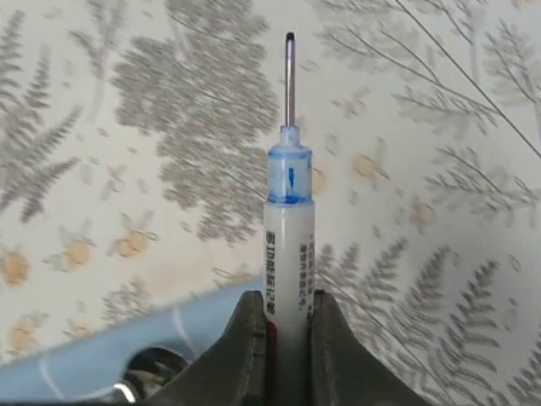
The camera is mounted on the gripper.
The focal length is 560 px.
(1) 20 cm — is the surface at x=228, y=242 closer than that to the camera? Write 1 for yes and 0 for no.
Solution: 0
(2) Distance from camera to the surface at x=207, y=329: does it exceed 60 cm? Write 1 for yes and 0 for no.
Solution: 0
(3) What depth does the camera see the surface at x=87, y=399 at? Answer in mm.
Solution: Roughly 277 mm.
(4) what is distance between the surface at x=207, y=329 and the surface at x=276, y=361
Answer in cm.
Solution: Roughly 13.5 cm.
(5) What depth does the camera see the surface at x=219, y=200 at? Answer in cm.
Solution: Roughly 26.8 cm.
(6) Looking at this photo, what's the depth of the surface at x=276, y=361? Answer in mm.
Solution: Roughly 122 mm.
